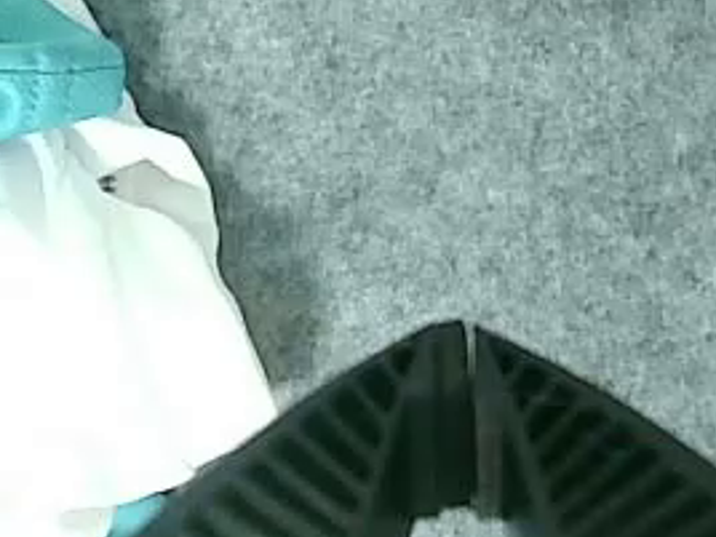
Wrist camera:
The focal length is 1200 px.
Operator: Quick sanity check: the spot at x=458, y=41 more than 44 centimetres out from the camera? (Y/N)
Robot: N
Operator: Quick sanity check: the spot at x=145, y=260 more than 40 centimetres out from the camera? (Y/N)
Robot: N
Operator: Quick sanity check: the white shirt at x=12, y=394 more than 15 centimetres out from the camera? (Y/N)
Robot: Y
